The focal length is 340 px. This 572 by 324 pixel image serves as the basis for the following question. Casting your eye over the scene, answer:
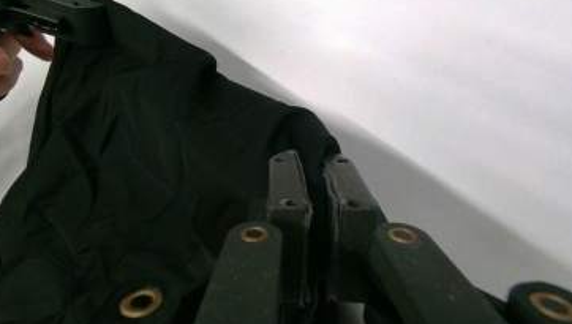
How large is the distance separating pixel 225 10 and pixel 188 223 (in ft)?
0.520

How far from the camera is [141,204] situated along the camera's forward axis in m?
0.188

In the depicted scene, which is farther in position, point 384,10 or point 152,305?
point 384,10

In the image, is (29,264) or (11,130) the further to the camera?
(11,130)

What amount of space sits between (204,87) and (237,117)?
3.3cm

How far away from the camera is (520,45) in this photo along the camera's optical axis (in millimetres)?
146

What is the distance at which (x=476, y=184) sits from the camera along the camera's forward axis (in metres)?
0.130

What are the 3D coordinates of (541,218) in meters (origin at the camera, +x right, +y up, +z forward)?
(0.085, -0.019, 0.118)

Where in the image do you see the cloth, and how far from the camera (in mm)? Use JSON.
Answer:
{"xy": [135, 171], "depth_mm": 196}

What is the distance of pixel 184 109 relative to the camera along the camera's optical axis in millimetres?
186

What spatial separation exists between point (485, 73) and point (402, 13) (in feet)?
0.185

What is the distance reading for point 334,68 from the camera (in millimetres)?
182

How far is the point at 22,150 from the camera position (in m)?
0.278

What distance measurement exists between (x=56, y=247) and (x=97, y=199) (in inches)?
1.45

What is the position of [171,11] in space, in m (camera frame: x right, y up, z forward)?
(-0.094, 0.123, 0.274)

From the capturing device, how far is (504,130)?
0.134 m

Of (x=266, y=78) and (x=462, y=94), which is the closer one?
(x=462, y=94)

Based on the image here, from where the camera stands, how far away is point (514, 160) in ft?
0.422
